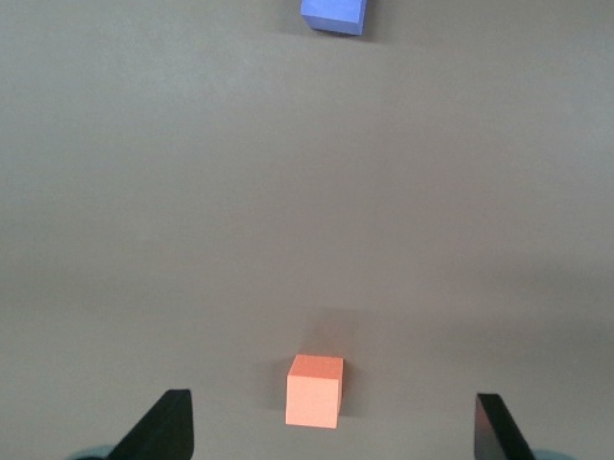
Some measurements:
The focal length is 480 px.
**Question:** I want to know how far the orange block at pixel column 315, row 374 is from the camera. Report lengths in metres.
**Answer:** 0.570 metres

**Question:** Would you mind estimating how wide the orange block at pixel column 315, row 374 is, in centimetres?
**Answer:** 6.3 centimetres

